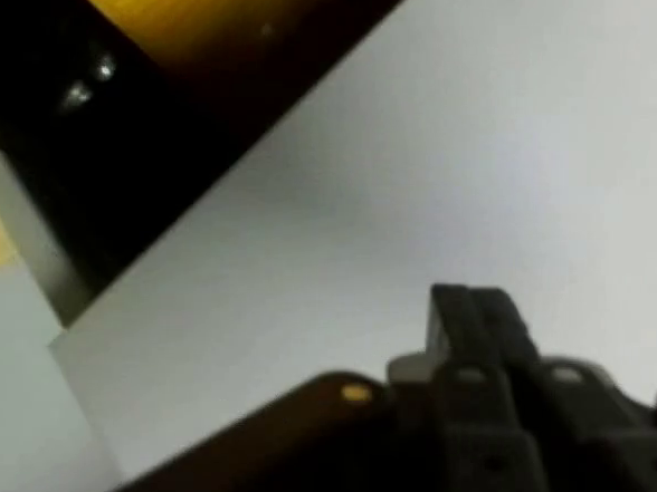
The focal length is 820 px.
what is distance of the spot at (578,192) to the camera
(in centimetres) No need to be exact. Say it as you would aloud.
Twenty-six centimetres.
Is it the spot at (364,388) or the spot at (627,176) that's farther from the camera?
The spot at (627,176).
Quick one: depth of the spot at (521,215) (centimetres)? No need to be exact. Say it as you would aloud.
Twenty-six centimetres.
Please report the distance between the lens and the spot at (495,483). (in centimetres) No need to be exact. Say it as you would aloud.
Ten centimetres.
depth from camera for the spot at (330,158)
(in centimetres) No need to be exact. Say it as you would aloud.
Twenty-eight centimetres.
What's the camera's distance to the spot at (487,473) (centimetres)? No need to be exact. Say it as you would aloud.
Ten centimetres.
